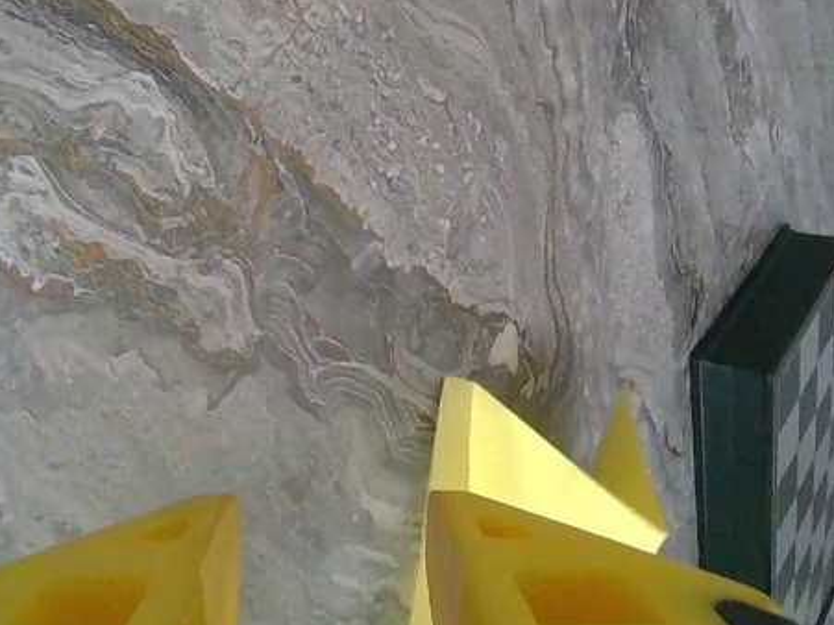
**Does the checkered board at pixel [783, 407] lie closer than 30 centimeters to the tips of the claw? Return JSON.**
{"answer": false}

